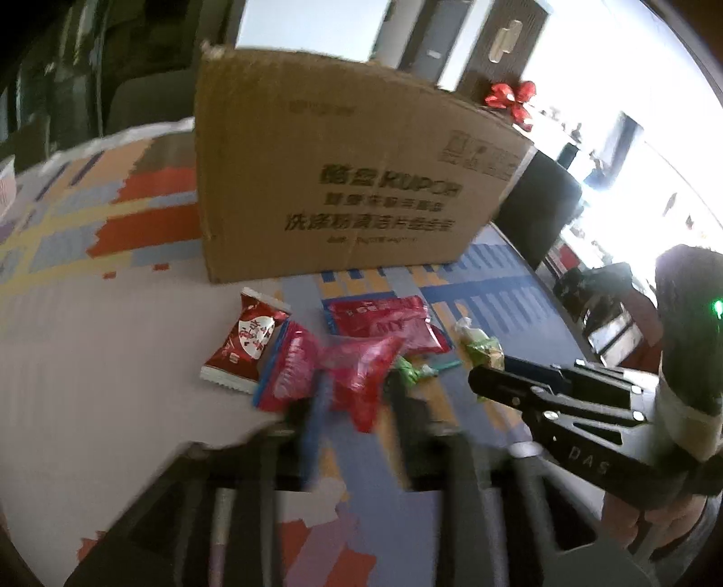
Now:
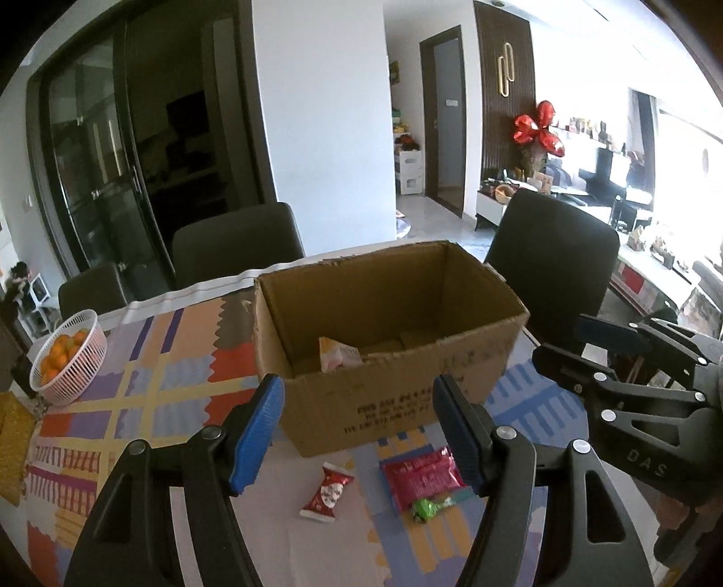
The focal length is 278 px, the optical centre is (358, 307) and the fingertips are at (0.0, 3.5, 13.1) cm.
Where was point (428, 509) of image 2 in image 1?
[408, 373]
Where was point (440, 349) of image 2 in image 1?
[457, 111]
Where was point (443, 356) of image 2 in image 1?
[457, 125]
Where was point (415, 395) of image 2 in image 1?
[402, 184]
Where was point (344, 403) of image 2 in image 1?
[312, 141]
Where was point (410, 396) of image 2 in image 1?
[396, 181]
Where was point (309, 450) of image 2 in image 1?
[222, 266]
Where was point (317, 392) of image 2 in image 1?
[285, 95]
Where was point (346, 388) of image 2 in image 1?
[327, 104]
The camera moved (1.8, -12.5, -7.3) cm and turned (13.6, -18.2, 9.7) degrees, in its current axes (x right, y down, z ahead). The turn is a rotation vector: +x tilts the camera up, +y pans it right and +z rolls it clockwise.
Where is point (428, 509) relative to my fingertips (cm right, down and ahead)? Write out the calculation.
Same point in image 1: (408, 373)
Lens distortion: too large to triangulate
Estimated depth ≈ 19.8 cm
Right of the camera ≈ 6.4 cm
Down from the camera ≈ 18.4 cm
From the fingertips = (right, down, depth) − fingertips = (6.4, 18.4, 19.8) − (0.0, 3.5, 13.1) = (6.4, 14.9, 6.7) cm
Would the fingertips close on that exact spot? no
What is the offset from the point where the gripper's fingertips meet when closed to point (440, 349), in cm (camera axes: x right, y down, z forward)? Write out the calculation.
Same point in image 1: (457, 111)
Lens distortion: too large to triangulate
Estimated depth ≈ 19.8 cm
Right of the camera ≈ 6.1 cm
Down from the camera ≈ 3.2 cm
From the fingertips = (right, down, depth) − fingertips = (6.1, 3.2, 19.8) − (0.0, 3.5, 13.1) = (6.1, -0.3, 6.7) cm
Would the fingertips close on that exact spot? no
